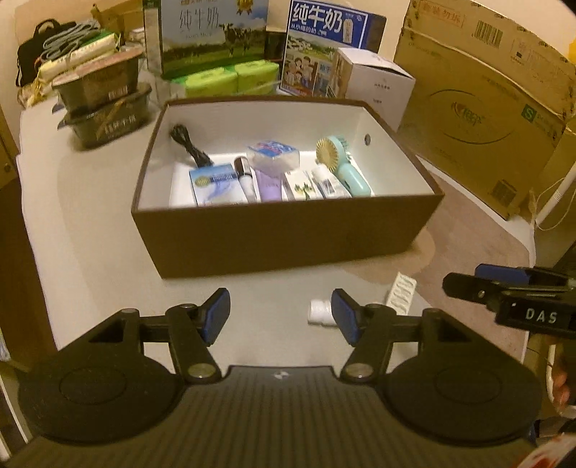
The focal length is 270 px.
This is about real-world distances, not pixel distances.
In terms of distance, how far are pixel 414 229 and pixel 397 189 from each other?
8.0 cm

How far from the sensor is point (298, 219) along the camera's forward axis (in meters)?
0.258

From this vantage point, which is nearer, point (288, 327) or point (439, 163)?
point (288, 327)

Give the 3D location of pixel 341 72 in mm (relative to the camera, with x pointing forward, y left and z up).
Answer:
(444, -115, 298)

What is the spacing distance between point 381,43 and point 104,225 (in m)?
0.724

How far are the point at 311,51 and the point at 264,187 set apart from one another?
0.427 m

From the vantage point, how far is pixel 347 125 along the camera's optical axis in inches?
18.20

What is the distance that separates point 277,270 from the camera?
33.1 centimetres

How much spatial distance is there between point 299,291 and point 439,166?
0.464 meters

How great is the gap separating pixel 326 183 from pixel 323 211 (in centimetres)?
16.9

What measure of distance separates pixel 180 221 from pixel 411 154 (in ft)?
1.014

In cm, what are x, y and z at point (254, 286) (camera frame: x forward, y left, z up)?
(31.4, 3.2, -6.9)

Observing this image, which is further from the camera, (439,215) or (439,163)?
(439,163)

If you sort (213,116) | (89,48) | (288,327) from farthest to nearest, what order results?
(89,48) → (213,116) → (288,327)

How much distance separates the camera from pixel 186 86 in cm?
45.8

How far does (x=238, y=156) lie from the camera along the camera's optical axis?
466mm

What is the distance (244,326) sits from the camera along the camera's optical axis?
11.05 inches

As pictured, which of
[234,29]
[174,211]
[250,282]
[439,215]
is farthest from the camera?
[234,29]

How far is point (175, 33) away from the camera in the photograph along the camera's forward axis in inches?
15.93

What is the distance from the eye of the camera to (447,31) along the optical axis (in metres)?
0.347

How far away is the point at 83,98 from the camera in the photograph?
0.373 meters

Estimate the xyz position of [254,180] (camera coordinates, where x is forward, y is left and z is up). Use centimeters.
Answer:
(42.9, 4.3, 7.8)

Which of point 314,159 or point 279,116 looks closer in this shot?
point 279,116
